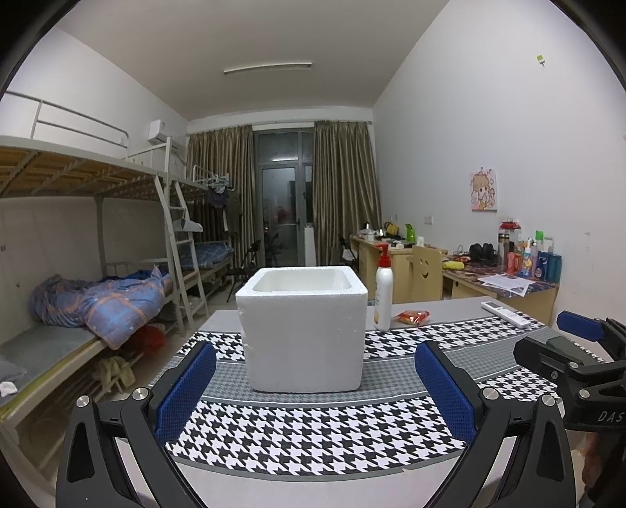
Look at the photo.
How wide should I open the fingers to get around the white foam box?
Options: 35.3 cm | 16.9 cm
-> 16.9 cm
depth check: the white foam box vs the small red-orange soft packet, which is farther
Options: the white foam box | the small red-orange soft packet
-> the small red-orange soft packet
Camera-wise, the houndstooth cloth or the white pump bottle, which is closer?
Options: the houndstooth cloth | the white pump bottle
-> the houndstooth cloth
